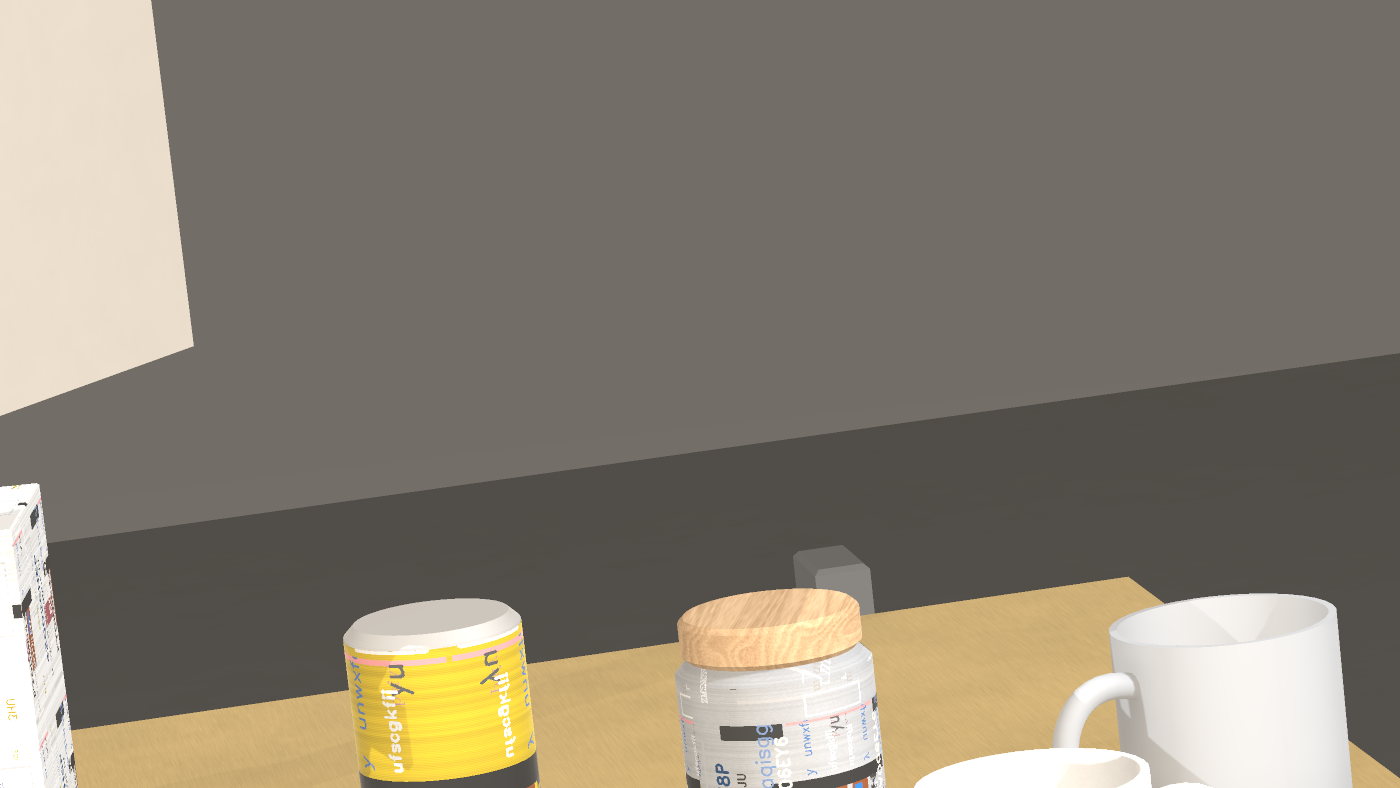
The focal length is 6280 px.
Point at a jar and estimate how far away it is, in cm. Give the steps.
Position in the image: (778, 693)
Edge pixels: (678, 704), (874, 684)
Span in the image = √((874 − 678)² + (704 − 684)²) = 197 px
Physical span ≈ 6.8 cm
Depth = focal length × physical span ÷ span in the image = 6280 × 6.8 ÷ 197 = 216.8 cm
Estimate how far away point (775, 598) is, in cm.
220.0
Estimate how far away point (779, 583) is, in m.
6.028
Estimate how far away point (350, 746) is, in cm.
266.2
